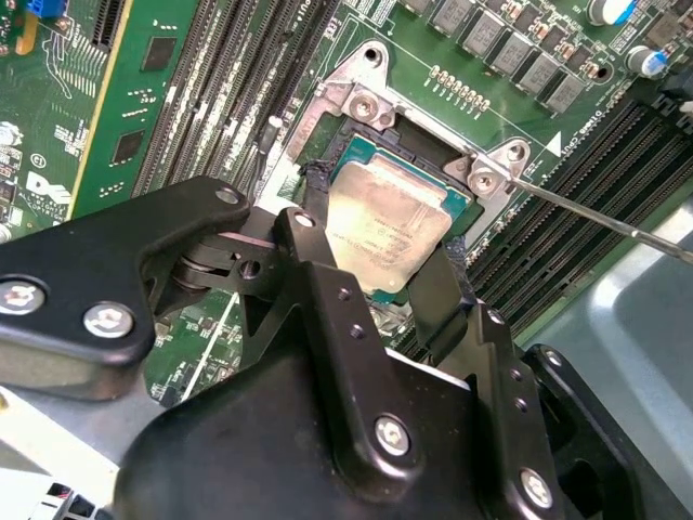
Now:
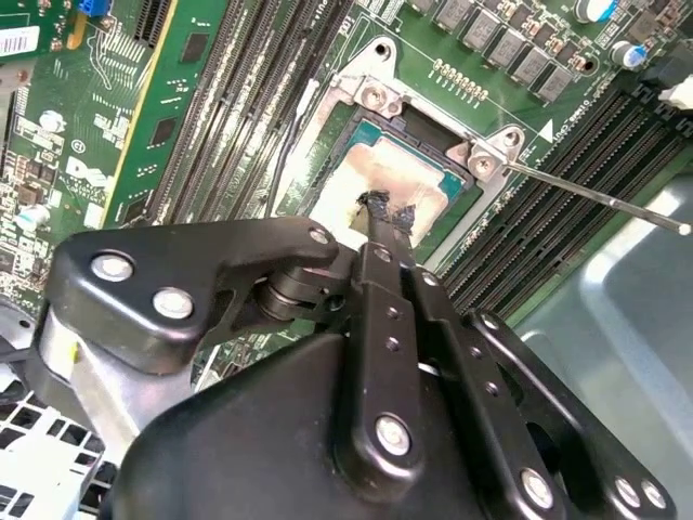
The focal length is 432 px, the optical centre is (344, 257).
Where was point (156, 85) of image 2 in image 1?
[114, 95]
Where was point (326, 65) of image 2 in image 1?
[310, 72]
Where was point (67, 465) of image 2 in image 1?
[39, 497]
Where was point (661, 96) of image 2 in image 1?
[683, 108]
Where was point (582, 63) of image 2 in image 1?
[594, 70]
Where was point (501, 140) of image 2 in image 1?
[505, 154]
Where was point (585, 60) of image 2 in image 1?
[598, 66]
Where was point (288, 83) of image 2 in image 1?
[268, 92]
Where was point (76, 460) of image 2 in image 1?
[49, 492]
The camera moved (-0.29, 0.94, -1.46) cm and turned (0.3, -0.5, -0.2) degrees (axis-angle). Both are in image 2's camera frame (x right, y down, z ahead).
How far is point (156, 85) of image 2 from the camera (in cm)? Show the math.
In image 1: (114, 95)
Lens distortion: small
With the camera's turn undone = (114, 95) rotated by (-0.3, 0.5, 0.2) degrees = (120, 98)
Disparity in x = 120 - 156 = -36 px
Pixels from centre = 120 - 344 = -224 px
Depth = (focal length * move right - pixels from centre * move ahead) / disparity = (432 * (-0.29) - (-224) * (-1.46)) / (-36) = (-125.28 - 327.04) / (-36) = -452.32 / (-36) = 12.6 cm
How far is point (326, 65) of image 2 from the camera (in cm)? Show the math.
In image 1: (310, 72)
Lens distortion: small
With the camera's turn undone = (310, 72) rotated by (-0.3, 0.5, 0.2) degrees = (315, 75)
Disparity in x = 315 - 326 = -11 px
Pixels from centre = 315 - 344 = -29 px
Depth = (focal length * move right - pixels from centre * move ahead) / disparity = (432 * (-0.29) - (-29) * (-1.46)) / (-11) = (-125.28 - 42.34) / (-11) = -167.62 / (-11) = 15.2 cm
